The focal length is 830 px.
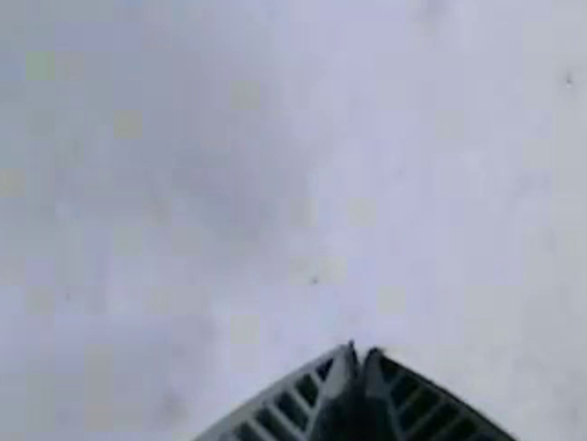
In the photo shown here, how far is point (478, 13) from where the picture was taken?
0.139m

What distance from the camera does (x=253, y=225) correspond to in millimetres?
143

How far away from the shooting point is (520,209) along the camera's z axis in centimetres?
14.3

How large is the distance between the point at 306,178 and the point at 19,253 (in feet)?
0.160

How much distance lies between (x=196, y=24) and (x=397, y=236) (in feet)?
0.161

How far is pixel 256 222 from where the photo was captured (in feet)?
0.469

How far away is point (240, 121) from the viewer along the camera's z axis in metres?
0.141

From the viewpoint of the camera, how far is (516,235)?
14.3 cm

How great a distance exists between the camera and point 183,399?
0.147m

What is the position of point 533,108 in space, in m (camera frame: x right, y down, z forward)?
(0.042, -0.019, 0.141)

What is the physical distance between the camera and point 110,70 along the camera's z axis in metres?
0.140

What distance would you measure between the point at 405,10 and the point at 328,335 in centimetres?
5.7

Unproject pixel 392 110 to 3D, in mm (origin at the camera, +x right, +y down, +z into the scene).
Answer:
(17, -19, 141)

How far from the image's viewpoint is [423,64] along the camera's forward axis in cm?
14.0

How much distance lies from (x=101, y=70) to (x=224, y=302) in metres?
0.043

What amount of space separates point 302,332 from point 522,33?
0.210ft

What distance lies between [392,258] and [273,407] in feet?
0.137

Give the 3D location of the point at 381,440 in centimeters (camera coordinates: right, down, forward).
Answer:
(1.2, 3.0, 11.2)
